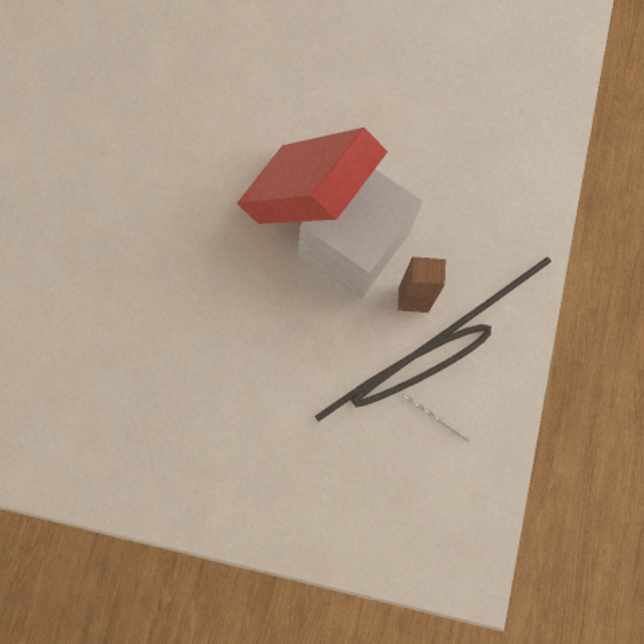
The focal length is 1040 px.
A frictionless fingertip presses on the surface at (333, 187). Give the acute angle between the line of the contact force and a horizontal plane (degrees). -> roughly 61 degrees
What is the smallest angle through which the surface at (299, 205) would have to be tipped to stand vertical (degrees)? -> roughly 0 degrees
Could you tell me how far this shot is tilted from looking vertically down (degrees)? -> roughly 15 degrees
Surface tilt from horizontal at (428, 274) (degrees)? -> roughly 0 degrees
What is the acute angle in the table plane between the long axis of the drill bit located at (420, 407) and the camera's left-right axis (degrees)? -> roughly 35 degrees
